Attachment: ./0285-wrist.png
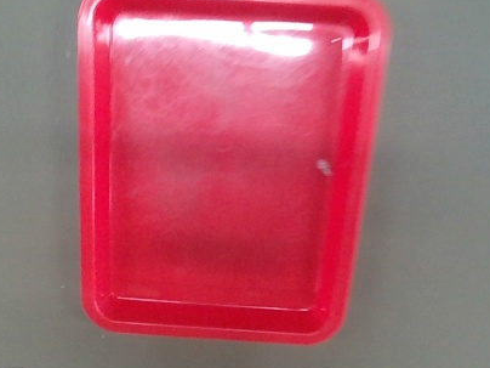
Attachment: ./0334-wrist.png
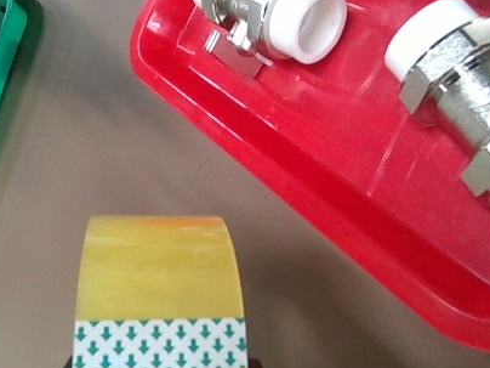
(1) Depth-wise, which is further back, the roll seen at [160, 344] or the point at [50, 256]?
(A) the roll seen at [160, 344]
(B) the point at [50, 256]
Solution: (B) the point at [50, 256]
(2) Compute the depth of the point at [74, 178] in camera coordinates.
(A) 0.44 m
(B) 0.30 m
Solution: (A) 0.44 m
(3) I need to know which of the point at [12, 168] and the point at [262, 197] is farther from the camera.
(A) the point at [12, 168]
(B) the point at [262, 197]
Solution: (A) the point at [12, 168]
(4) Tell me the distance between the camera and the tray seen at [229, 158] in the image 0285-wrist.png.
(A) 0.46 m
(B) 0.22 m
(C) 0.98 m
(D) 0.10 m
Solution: (A) 0.46 m
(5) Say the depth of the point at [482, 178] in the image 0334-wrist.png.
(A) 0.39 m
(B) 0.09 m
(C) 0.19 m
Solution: (C) 0.19 m
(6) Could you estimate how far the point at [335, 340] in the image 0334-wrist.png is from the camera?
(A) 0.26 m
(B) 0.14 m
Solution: (A) 0.26 m
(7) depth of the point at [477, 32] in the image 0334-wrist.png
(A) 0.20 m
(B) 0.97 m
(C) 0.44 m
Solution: (A) 0.20 m
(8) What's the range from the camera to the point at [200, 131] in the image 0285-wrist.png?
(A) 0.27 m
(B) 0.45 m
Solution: (B) 0.45 m
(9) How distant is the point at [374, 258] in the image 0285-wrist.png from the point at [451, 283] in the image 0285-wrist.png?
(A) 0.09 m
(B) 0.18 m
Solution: (A) 0.09 m
